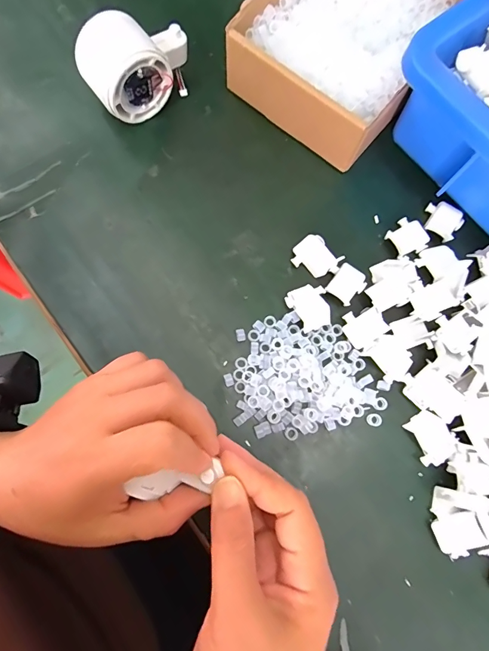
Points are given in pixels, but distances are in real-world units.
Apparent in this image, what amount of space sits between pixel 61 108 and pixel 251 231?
0.189 meters

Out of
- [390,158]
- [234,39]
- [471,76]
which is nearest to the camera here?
[471,76]

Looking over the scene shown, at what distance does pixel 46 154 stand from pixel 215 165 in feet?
0.442

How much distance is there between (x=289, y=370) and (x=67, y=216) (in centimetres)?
20.7

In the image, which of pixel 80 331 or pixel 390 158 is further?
pixel 390 158

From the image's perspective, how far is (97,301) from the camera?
0.282m

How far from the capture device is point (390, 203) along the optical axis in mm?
321

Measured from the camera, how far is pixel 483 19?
261 mm

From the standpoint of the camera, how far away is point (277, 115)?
0.321 meters

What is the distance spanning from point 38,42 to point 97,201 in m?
0.164

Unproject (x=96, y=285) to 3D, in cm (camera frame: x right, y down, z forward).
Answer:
(-11.0, -3.0, 28.5)

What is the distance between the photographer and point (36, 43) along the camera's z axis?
332 millimetres

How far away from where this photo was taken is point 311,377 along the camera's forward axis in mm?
275

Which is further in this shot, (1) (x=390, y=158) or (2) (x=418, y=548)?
(1) (x=390, y=158)

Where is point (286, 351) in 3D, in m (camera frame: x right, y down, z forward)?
(0.030, 0.019, 0.280)

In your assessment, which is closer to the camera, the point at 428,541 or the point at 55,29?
the point at 428,541

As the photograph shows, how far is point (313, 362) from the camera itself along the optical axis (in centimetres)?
27.8

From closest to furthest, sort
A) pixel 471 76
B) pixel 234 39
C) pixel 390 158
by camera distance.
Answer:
pixel 471 76
pixel 234 39
pixel 390 158

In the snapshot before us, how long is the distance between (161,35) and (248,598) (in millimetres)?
381

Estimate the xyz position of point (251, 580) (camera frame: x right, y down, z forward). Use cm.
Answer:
(0.3, 11.9, 18.3)

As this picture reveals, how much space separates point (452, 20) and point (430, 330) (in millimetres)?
208

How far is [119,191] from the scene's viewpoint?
1.013 feet

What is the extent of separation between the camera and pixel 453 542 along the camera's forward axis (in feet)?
0.857
